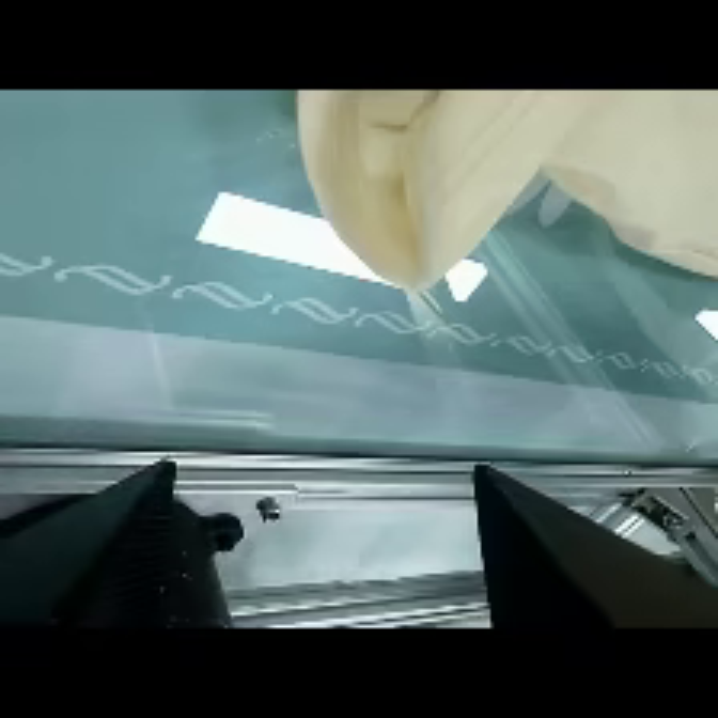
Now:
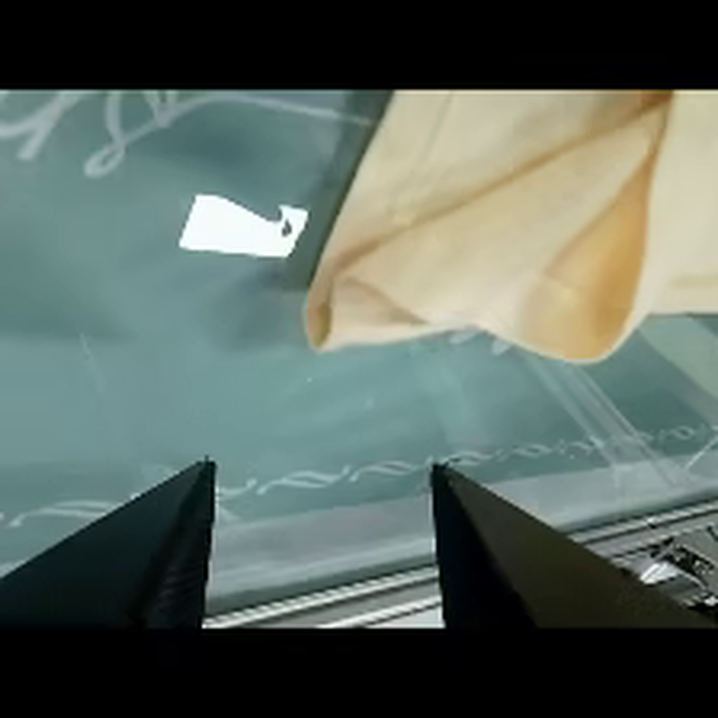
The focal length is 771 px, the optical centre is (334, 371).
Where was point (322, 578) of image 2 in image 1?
[316, 442]
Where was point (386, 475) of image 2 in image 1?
[387, 333]
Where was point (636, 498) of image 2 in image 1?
[617, 438]
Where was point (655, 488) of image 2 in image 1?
[636, 432]
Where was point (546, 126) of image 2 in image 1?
out of view
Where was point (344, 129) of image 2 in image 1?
out of view
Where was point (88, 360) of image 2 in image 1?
[146, 117]
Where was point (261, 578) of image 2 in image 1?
[261, 423]
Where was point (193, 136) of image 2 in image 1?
out of view
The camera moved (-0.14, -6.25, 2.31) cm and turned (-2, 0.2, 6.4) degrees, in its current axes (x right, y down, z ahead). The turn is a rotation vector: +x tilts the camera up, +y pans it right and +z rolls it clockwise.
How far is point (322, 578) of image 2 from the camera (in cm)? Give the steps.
Same point in image 1: (316, 442)
Lens distortion: small
Without the rotation = (316, 442) rotated by (2, -0.2, -6.4) degrees = (320, 417)
Disparity in y = 417 - 578 = -161 px
Pixels from centre = 417 - 371 = 46 px
Depth = (focal length · move down - pixels from centre · move ahead) / disparity = (771 · (-6.25) - 46 · 2.31) / (-161) = (-4818.75 - 106.26) / (-161) = -4925.01 / (-161) = 30.6 cm
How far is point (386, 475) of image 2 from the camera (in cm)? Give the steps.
Same point in image 1: (387, 333)
Lens distortion: small
Without the rotation = (387, 333) rotated by (2, -0.2, -6.4) degrees = (378, 300)
Disparity in y = 300 - 475 = -175 px
Pixels from centre = 300 - 371 = -71 px
Depth = (focal length · move down - pixels from centre · move ahead) / disparity = (771 · (-6.25) - (-71) · 2.31) / (-175) = (-4818.75 - (-164.01)) / (-175) = -4654.74 / (-175) = 26.6 cm
